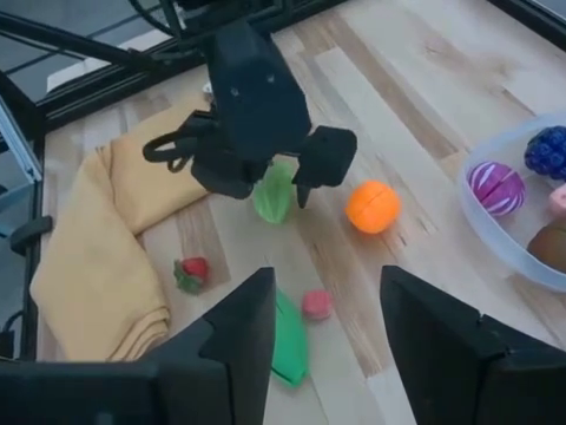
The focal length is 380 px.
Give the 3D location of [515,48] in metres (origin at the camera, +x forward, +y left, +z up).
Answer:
(0.498, -0.309, 0.216)

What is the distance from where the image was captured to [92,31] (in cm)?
272.1

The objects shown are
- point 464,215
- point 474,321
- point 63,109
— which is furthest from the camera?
point 63,109

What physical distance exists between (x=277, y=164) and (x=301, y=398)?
24.6 centimetres

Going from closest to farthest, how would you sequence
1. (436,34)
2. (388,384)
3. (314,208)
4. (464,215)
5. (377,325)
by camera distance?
(388,384)
(377,325)
(464,215)
(314,208)
(436,34)

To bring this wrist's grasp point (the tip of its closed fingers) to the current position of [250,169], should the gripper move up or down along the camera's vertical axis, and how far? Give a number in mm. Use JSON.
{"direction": "up", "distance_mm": 55}

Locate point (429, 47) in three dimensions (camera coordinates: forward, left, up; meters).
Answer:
(0.539, -0.209, 0.234)

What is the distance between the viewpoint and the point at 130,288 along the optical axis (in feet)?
1.363

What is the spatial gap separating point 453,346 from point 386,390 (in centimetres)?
29.2

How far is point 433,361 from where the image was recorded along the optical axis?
7.3 cm

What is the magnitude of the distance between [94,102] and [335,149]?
48.2 cm

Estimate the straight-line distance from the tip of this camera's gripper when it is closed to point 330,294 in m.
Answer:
0.279

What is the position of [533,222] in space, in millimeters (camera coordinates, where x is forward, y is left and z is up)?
(364, -243, -10)

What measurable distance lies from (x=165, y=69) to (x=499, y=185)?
53.9 cm

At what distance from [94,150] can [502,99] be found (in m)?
0.538

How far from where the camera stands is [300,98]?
0.246 meters

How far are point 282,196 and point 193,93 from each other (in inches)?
9.98

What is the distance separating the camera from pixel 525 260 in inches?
12.05

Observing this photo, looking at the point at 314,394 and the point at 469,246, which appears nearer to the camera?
the point at 314,394

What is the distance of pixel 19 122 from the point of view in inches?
24.14

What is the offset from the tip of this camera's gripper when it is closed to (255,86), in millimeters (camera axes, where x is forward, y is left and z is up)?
(127, 30, 96)

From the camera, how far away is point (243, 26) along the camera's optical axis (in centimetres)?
25.7

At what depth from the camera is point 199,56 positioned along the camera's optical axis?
25.25 inches

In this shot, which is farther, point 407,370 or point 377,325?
point 377,325

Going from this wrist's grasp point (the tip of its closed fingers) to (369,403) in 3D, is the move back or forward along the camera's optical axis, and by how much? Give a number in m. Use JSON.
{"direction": "forward", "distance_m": 0.210}

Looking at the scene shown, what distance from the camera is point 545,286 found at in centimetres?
33.4
